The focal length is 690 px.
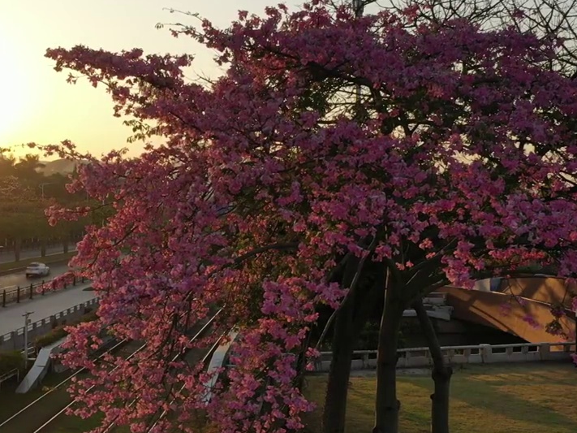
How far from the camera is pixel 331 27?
954 centimetres

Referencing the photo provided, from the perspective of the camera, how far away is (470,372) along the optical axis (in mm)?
30370

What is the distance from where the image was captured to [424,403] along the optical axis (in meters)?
24.9

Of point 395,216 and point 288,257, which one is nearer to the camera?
point 395,216

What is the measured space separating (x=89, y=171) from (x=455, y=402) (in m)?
19.5

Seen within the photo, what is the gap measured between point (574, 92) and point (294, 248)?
174 inches

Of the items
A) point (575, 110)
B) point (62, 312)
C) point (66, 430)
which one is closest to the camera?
point (575, 110)

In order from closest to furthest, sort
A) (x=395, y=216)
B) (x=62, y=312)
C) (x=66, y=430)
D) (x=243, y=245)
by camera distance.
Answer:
(x=395, y=216)
(x=243, y=245)
(x=66, y=430)
(x=62, y=312)

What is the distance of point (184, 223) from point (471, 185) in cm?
327

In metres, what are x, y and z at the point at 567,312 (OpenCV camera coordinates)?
(3.31, 1.15, 8.56)

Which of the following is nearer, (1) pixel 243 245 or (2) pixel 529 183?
(2) pixel 529 183

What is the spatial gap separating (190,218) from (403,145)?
266 cm

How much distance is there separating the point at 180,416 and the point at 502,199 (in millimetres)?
4906

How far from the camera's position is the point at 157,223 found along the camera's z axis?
28.5ft

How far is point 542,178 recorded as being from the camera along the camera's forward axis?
8.38 m

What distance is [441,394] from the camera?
14926mm

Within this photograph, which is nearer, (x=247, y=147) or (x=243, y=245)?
(x=247, y=147)

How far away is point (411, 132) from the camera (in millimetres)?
10194

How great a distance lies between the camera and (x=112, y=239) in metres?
9.06

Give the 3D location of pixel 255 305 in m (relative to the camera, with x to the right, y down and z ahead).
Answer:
(-0.58, 1.52, 11.80)

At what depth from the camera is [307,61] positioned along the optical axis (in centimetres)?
942

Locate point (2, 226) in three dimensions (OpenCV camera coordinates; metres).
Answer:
(-26.64, 0.90, 61.84)

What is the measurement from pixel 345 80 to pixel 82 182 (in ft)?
13.2
